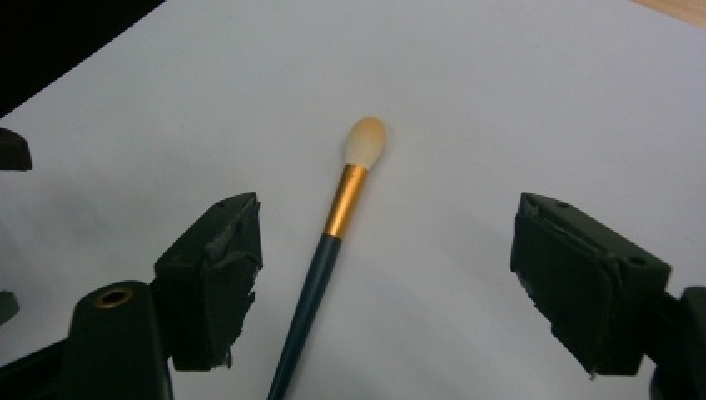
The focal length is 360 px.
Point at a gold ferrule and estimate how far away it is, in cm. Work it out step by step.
Position in the image: (353, 174)
Opposite edges: (333, 236), (357, 165)
Apparent span = sqrt((357 - 333)^2 + (236 - 165)^2) = 75 px
Actual span: about 4.6 cm
Depth = focal length * actual span / apparent span = 360 * 4.6 / 75 = 22.1 cm
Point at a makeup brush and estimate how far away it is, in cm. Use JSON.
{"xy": [367, 137], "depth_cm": 22.4}
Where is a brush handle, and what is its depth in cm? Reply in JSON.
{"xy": [330, 242], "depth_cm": 20.4}
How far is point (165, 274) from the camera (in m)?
0.066
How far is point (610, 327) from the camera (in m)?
0.066
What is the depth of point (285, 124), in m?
0.254
